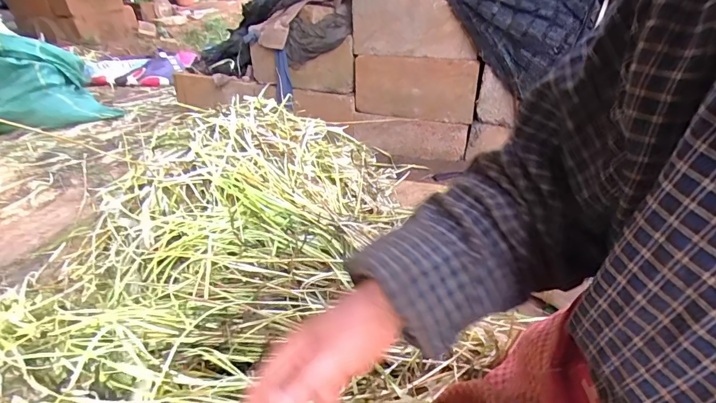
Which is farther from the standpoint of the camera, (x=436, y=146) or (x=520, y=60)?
(x=436, y=146)

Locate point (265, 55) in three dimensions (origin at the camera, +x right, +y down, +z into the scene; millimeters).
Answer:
(-340, -534, 1466)

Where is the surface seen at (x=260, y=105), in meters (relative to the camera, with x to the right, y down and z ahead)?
(-0.246, -0.242, 1.009)

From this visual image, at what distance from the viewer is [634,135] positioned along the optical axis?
0.189 m

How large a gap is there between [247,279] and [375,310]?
0.492m

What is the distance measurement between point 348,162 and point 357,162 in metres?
0.032

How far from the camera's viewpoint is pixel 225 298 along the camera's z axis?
0.708m

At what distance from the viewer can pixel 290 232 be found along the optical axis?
742 mm

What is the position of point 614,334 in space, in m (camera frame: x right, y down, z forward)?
(0.128, 0.067, 0.201)

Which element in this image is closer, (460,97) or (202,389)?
(202,389)

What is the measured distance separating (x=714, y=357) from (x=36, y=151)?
1.975 m

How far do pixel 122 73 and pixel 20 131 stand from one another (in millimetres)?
948

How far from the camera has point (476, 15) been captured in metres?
1.086

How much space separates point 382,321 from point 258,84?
1.476 m

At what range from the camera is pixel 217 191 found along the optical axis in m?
0.785

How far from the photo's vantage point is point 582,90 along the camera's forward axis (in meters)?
0.237

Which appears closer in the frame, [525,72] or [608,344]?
[608,344]

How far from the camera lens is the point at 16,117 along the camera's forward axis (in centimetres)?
166.7

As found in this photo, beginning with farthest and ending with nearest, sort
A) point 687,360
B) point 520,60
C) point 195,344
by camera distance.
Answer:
point 520,60 > point 195,344 > point 687,360

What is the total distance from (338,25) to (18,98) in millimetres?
1371

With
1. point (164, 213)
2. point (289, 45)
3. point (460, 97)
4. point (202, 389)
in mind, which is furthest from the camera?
point (289, 45)

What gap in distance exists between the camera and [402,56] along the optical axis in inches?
48.93

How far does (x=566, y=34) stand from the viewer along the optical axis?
1.009 meters
